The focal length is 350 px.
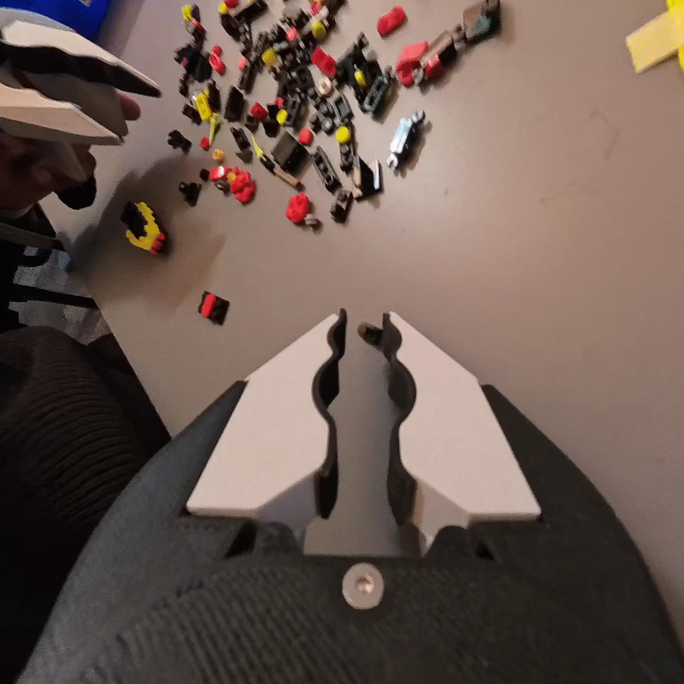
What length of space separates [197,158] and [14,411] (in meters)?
0.215

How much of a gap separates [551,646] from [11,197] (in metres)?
0.432

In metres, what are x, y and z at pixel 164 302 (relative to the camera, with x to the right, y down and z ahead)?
(-0.136, -0.031, 0.282)

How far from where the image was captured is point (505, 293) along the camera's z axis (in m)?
0.139

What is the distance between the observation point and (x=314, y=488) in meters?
0.070

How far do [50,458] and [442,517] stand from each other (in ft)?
0.820

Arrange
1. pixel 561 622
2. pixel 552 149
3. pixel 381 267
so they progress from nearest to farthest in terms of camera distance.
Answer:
pixel 561 622 → pixel 552 149 → pixel 381 267

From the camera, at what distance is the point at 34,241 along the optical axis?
0.332 metres

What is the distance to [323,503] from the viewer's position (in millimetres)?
75

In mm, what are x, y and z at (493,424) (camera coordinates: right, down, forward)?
(36, 19, 79)

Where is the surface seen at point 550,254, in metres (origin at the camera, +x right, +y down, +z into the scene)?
(0.083, -0.035, 0.131)

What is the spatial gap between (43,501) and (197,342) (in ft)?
0.396

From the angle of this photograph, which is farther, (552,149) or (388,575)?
(552,149)

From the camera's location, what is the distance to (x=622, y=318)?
11.6 centimetres

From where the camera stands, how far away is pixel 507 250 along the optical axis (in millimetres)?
141

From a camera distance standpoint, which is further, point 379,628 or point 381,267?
point 381,267

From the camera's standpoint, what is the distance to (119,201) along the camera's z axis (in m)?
0.343

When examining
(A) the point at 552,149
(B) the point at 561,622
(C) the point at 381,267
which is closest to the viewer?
(B) the point at 561,622

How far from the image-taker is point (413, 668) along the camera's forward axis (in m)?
0.042

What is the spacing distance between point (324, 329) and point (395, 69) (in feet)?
0.506

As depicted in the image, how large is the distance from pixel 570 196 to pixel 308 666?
0.160 metres

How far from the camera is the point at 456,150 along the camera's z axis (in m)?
0.158
